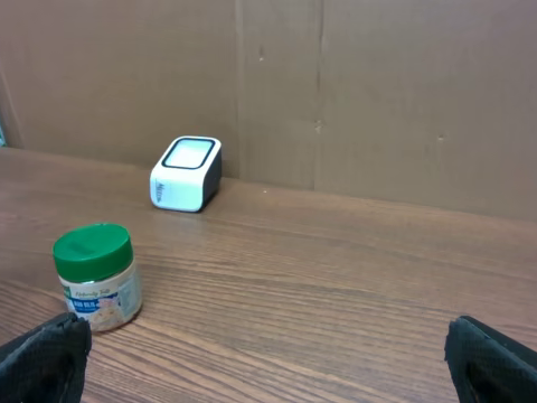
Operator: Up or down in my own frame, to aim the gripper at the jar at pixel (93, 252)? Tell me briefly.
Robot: Move the gripper down.
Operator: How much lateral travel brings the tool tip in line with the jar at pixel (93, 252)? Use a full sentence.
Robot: To be in line with the jar at pixel (93, 252), the fingertips should slide 16.0 cm to the left.
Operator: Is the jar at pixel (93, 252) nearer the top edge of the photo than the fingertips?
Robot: Yes.
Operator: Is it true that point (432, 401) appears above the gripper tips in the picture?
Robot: No.
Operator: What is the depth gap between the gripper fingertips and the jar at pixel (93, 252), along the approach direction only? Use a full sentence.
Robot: The forward offset of the jar at pixel (93, 252) from the gripper's fingertips along the tool axis is 19.5 cm.
